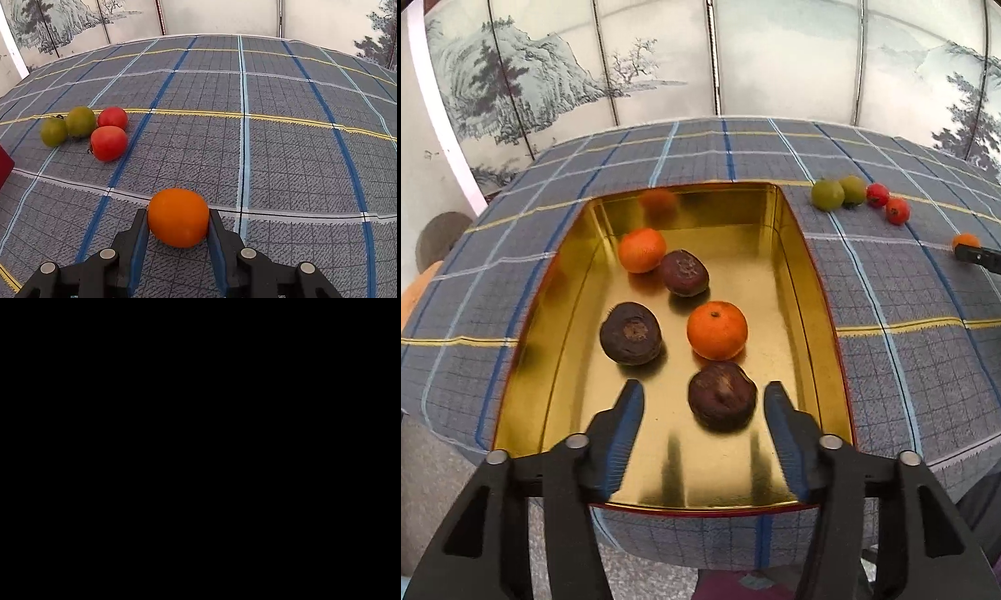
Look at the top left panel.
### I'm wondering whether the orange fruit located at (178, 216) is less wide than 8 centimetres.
yes

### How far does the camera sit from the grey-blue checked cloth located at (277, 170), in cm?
roughly 14.8 centimetres

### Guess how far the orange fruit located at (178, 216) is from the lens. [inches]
roughly 4.1 inches

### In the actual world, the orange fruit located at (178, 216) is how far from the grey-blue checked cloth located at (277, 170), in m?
roughly 0.093 metres

